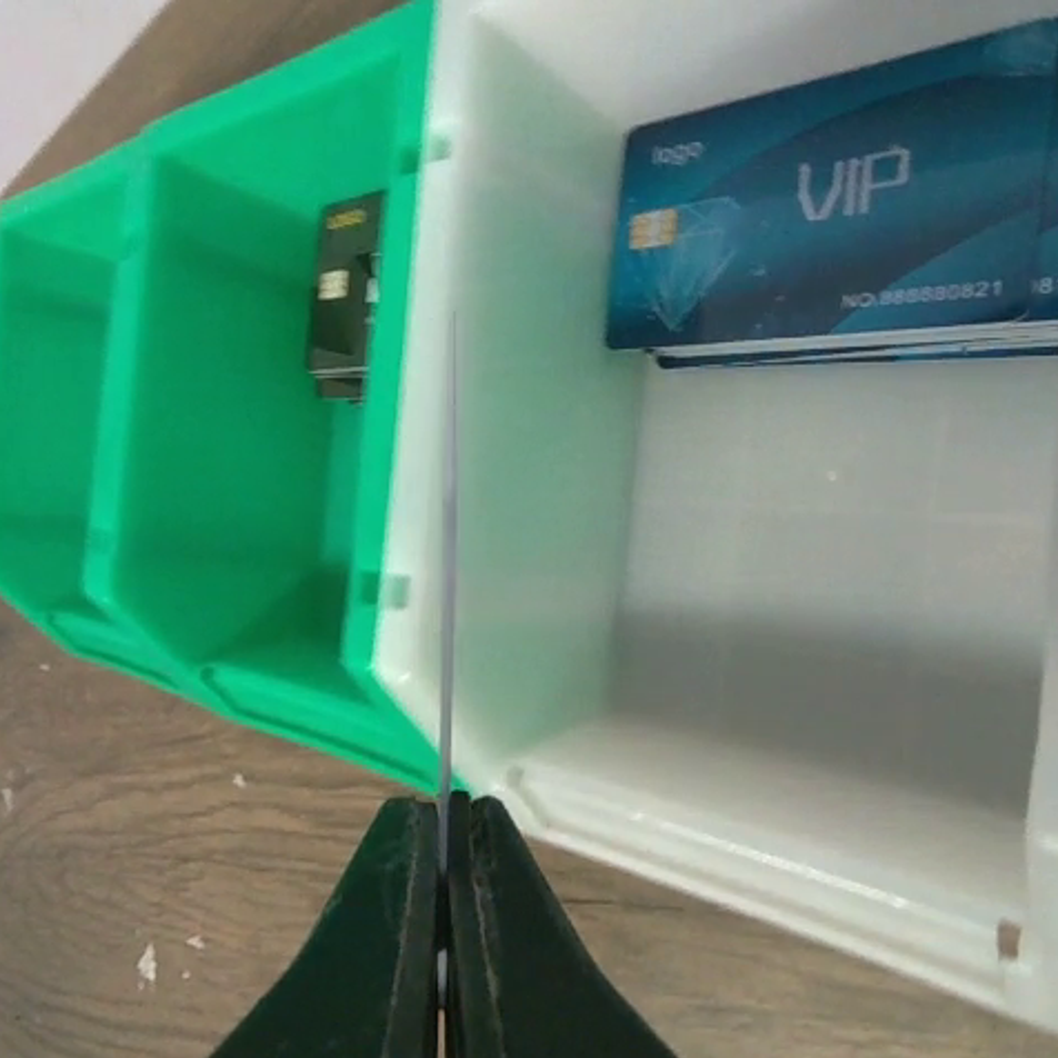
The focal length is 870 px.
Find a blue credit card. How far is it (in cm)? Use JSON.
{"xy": [885, 205], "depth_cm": 16.5}
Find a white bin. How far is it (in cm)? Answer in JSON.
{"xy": [801, 623], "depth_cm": 19.3}
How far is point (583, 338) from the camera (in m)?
0.20
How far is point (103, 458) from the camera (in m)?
0.26
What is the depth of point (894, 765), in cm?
17.9
